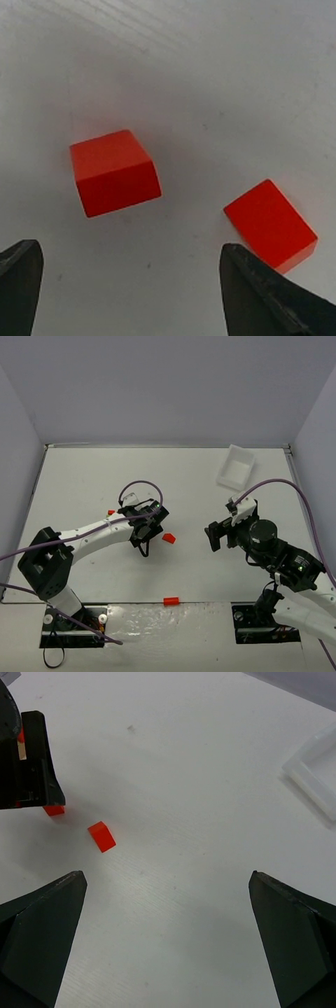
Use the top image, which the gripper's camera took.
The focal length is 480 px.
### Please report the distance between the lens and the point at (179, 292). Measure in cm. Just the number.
22.1

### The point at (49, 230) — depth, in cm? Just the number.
19.8

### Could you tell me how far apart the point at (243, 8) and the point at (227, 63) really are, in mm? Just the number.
21

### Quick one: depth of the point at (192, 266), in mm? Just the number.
218

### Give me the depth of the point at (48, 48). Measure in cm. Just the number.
17.8

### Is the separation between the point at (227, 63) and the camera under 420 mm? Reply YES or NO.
YES

